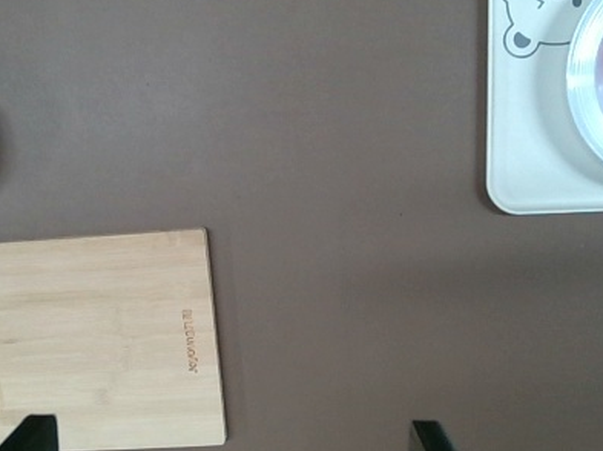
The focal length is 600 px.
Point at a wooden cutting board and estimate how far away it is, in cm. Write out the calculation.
Pixel: (94, 329)
Endpoints: (54, 239), (69, 450)
Size in pixels = √((69 − 54)² + (450 − 239)²) = 212 px
Physical size ≈ 23.8 cm
Depth = focal length × physical size / size in pixels = 600 × 23.8 / 212 = 67.4 cm
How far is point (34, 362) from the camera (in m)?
0.642
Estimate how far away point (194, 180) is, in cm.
61.5
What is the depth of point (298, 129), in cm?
60.4
